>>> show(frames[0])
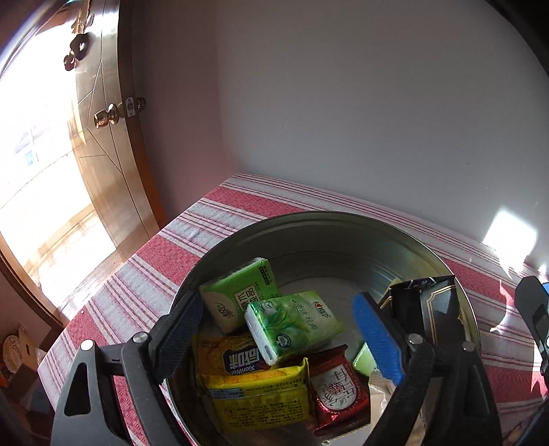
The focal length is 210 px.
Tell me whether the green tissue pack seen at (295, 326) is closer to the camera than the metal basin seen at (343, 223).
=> yep
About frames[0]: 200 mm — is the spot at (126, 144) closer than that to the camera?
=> nope
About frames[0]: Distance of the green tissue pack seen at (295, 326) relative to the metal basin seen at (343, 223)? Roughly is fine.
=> 132 mm
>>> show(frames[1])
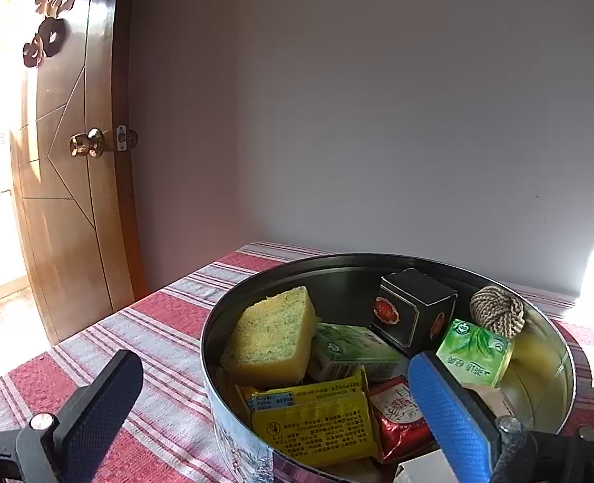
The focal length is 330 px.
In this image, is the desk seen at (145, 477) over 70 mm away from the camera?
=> yep
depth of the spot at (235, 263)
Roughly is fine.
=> 497 mm
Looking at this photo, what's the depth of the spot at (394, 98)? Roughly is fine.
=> 453 mm
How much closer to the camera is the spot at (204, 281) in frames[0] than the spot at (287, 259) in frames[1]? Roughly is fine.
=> 337 mm
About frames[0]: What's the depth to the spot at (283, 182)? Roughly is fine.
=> 444 mm
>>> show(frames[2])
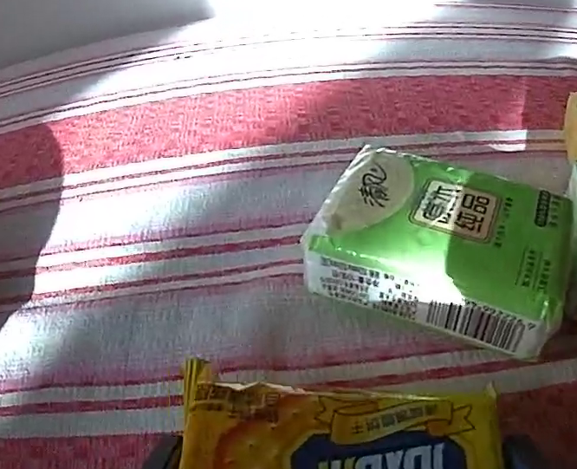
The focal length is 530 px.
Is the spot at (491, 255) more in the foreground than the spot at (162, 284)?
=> yep
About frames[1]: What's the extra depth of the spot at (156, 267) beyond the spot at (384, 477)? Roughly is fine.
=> 660 mm
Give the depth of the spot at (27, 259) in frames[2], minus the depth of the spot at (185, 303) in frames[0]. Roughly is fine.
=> 90 mm
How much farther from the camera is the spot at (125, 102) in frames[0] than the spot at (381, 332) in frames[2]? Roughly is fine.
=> 209 mm
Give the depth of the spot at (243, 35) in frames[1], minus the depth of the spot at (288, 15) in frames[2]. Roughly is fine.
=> 208 mm
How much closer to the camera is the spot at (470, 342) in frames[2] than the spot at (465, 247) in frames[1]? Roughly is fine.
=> 328 mm
